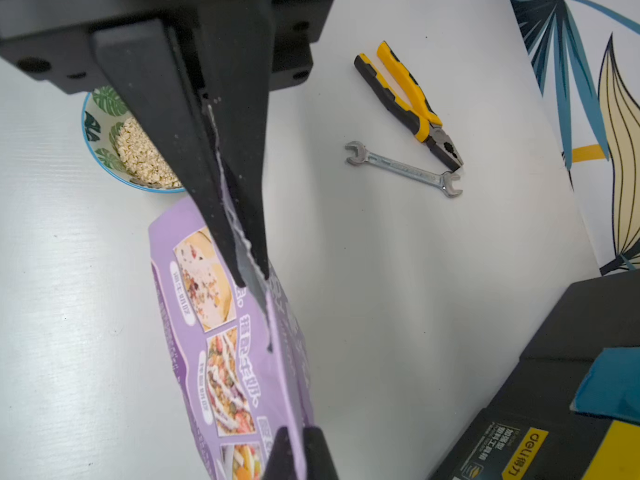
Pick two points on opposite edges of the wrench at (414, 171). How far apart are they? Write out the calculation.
True size ≈ 12.7 cm
Endpoints: (353, 151), (451, 184)
Size in the image = √((451 − 353)² + (184 − 151)²) = 103 px
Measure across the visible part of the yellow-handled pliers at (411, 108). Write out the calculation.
True size ≈ 4.3 cm
Endpoints: (398, 119), (426, 98)
Size in the image = √((426 − 398)² + (119 − 98)²) = 35 px
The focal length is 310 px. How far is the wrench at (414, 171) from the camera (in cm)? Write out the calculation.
Depth = focal length × true size / size in the image = 310 × 12.7 / 103 = 38.2 cm
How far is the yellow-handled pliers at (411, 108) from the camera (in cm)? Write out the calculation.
Depth = focal length × true size / size in the image = 310 × 4.3 / 35 = 38.1 cm
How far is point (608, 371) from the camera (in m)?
0.238
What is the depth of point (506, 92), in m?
0.443
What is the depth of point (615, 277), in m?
0.330
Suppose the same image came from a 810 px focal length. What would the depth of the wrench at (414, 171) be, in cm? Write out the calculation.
Depth = focal length × true size / size in the image = 810 × 12.7 / 103 = 99.9 cm
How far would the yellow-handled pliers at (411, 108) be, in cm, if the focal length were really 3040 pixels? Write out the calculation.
Depth = focal length × true size / size in the image = 3040 × 4.3 / 35 = 373.5 cm
